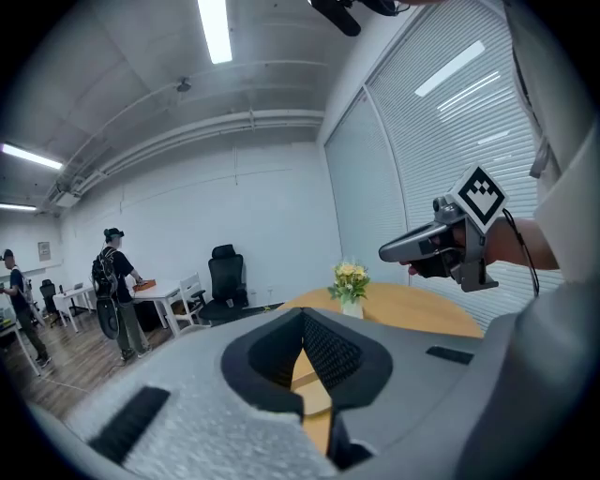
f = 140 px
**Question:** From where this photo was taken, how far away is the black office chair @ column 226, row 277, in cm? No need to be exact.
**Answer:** 176 centimetres

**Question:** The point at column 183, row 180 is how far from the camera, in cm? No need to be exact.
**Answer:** 182 centimetres

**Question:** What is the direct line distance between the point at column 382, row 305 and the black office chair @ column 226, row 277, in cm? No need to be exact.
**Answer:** 183 centimetres

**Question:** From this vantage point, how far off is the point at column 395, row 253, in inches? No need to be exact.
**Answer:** 8 inches

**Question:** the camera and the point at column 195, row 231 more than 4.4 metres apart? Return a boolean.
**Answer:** false

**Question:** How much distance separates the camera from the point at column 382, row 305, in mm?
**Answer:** 652 millimetres

